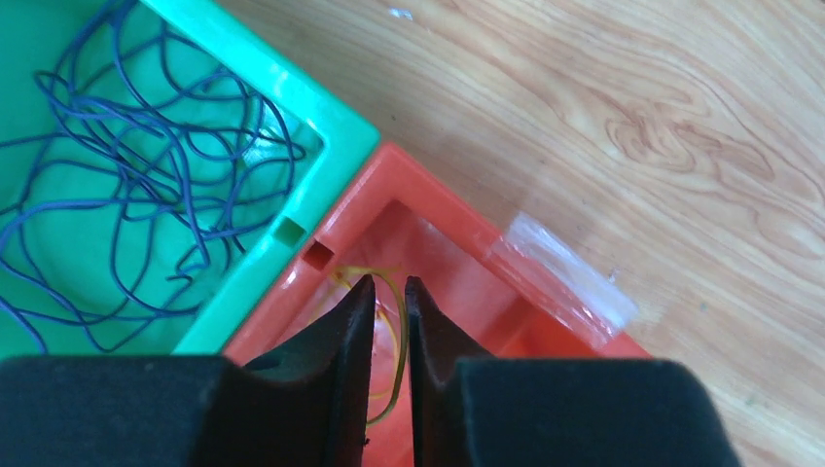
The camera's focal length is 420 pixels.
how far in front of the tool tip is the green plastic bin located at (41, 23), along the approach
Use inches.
2.3 in
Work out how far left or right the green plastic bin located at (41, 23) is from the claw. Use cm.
left by 11.5 cm
